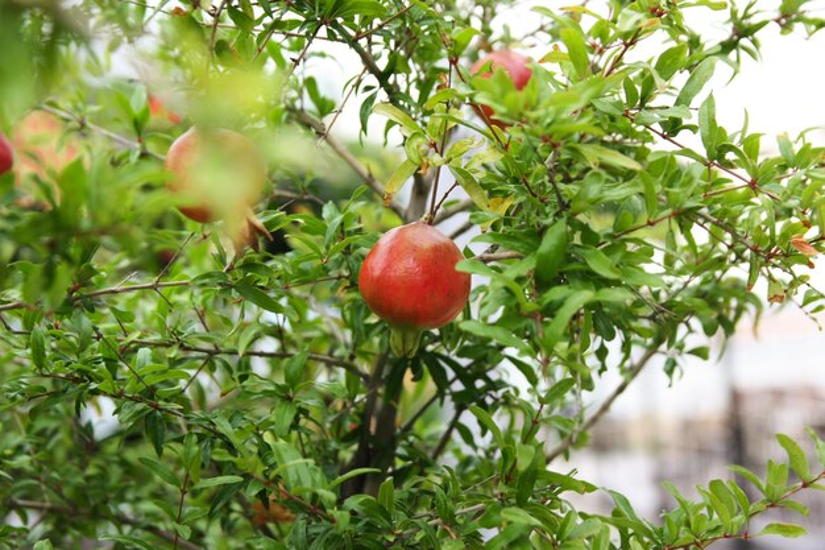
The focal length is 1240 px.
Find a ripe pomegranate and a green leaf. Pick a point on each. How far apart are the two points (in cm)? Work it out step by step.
Ripe pomegranate: at (414, 282), depth ≈ 93.2 cm
Green leaf: at (494, 334), depth ≈ 84.0 cm
Offset in the image plane ≈ 6.4 cm
Depth offset = 93.2 − 84.0 = 9.2 cm
Distance = √(offset in the image plane² + depth offset²) = √(6.4² + 9.2²) = 11.2 cm
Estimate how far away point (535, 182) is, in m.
0.94
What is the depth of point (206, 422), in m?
1.05
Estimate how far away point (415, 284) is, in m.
0.93
